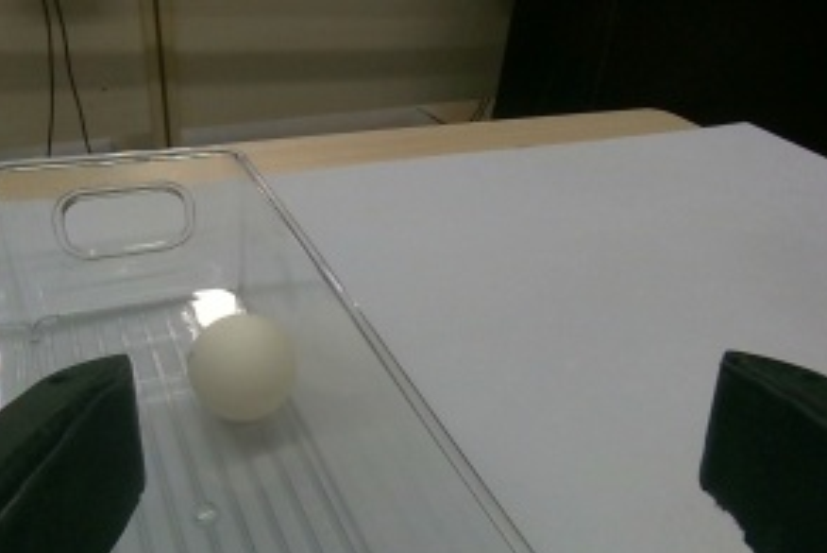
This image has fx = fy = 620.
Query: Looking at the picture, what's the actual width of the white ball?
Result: 4.0 centimetres.
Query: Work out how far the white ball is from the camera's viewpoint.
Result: 23.1 centimetres.
